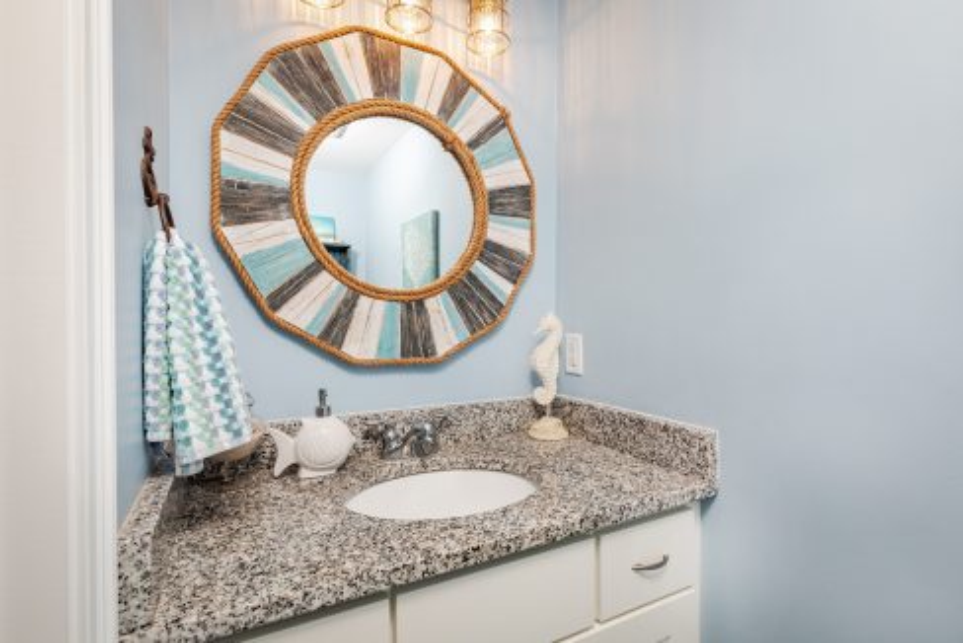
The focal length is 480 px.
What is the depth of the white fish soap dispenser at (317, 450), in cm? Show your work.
Edges: (272, 439), (355, 440)
Actual size ≈ 17.4 cm
Size in the image = √((355 − 272)² + (440 − 439)²) = 83 px
Depth = focal length × actual size ÷ size in the image = 480 × 17.4 ÷ 83 = 100.6 cm
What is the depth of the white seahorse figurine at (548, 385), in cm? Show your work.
Edges: (548, 314), (548, 441)
Actual size ≈ 34.7 cm
Size in the image = 441 − 314 = 127 px
Depth = focal length × actual size ÷ size in the image = 480 × 34.7 ÷ 127 = 131.1 cm
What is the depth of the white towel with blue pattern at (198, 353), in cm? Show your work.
Edges: (151, 238), (210, 458)
Actual size ≈ 35.6 cm
Size in the image = √((210 − 151)² + (458 − 238)²) = 228 px
Depth = focal length × actual size ÷ size in the image = 480 × 35.6 ÷ 228 = 74.9 cm
